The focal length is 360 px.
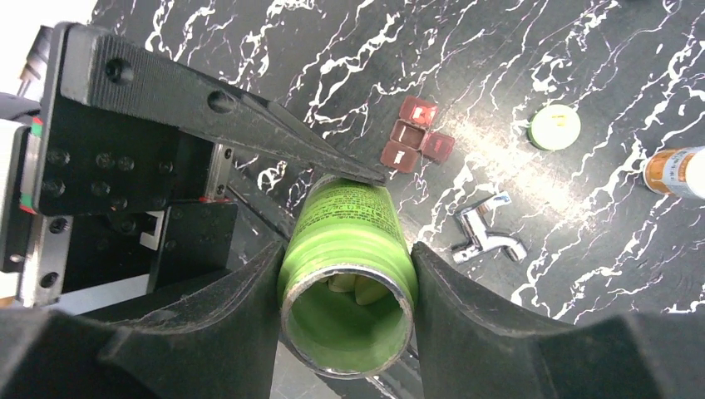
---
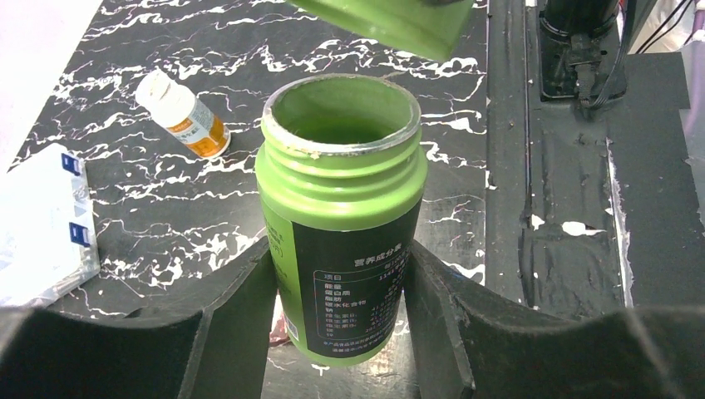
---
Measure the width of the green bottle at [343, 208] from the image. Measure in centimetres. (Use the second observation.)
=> 4.2 centimeters, roughly.
